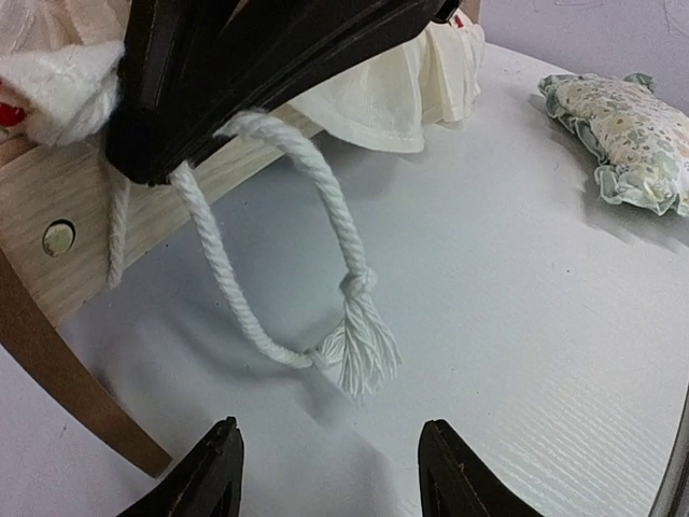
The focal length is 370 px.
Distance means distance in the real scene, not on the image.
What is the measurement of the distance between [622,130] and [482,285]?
194 mm

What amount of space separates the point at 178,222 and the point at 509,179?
0.233 m

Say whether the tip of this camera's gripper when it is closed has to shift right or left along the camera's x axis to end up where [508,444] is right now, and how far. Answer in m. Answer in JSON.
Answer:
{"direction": "right", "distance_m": 0.071}

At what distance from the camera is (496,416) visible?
133 millimetres

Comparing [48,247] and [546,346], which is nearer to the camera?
[48,247]

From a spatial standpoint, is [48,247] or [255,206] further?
[255,206]

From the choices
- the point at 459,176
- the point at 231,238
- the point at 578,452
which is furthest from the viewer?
the point at 459,176

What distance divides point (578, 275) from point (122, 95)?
228mm

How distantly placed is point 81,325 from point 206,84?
175 mm

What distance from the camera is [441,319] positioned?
0.169 metres

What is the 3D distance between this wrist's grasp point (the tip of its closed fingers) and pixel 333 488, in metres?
0.042

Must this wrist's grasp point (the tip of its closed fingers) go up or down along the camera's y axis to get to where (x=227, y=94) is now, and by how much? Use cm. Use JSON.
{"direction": "up", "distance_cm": 8.1}

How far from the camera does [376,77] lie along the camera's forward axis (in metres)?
0.169

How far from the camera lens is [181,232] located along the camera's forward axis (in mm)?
218

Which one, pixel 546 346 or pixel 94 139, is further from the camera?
pixel 546 346

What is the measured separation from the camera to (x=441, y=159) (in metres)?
0.268

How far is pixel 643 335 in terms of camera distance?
5.89 inches

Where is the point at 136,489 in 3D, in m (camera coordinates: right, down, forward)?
(-0.080, 0.096, 0.112)

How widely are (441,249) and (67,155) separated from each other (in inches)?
7.20

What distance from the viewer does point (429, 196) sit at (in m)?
0.236

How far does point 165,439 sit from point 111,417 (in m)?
0.053

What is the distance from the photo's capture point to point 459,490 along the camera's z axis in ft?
0.200

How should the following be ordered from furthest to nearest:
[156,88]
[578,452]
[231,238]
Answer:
[231,238]
[578,452]
[156,88]

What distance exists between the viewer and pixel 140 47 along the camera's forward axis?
0.061 m

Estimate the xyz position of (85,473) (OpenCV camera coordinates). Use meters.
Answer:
(-0.108, 0.096, 0.113)

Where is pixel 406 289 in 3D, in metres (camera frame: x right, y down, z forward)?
(0.036, 0.019, 0.182)

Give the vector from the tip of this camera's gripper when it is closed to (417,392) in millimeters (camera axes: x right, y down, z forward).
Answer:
(35, 6, 50)
